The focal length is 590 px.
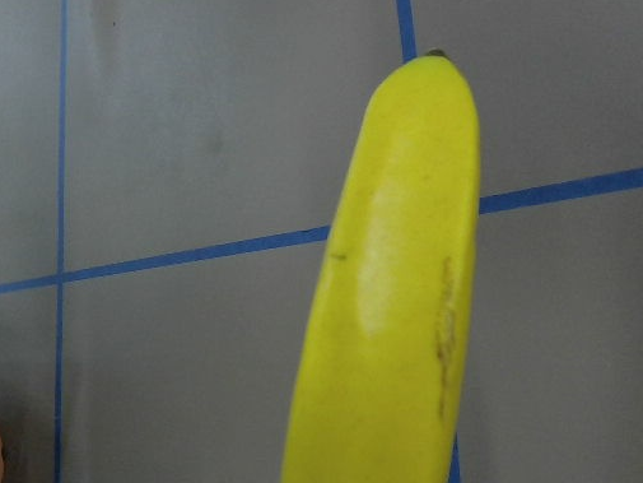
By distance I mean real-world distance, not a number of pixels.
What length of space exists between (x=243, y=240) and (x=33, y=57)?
1.310 feet

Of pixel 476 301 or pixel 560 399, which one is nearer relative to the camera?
pixel 560 399

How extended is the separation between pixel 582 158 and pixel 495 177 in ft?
0.157

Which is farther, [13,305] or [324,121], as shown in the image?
[13,305]

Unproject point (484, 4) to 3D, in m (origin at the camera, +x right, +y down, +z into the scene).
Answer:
(0.102, -0.148, 0.370)

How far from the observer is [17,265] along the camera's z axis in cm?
63.8

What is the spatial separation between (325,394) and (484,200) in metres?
0.258

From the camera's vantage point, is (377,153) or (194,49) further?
(194,49)

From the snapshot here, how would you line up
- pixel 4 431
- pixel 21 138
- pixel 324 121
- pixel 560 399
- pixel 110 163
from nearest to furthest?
pixel 560 399 < pixel 324 121 < pixel 110 163 < pixel 4 431 < pixel 21 138

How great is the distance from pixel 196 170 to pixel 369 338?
397 millimetres

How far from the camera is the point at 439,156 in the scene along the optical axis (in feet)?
0.468

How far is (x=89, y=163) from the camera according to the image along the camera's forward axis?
0.582 meters

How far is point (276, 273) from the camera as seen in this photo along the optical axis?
17.27 inches

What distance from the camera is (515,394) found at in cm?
33.7

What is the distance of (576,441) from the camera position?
318 millimetres

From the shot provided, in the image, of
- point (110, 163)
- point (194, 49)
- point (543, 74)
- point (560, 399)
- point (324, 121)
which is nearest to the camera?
point (560, 399)

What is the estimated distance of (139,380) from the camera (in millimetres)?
510

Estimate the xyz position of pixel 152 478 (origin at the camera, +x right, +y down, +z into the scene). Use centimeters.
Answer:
(-14.2, 19.9, 49.0)

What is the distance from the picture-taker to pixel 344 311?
5.17 inches

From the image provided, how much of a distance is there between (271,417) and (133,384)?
6.16 inches

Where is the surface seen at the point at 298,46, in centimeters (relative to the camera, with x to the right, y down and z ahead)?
(-1.8, -14.9, 44.8)

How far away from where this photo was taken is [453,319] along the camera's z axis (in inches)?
5.07

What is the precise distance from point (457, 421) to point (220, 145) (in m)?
0.280
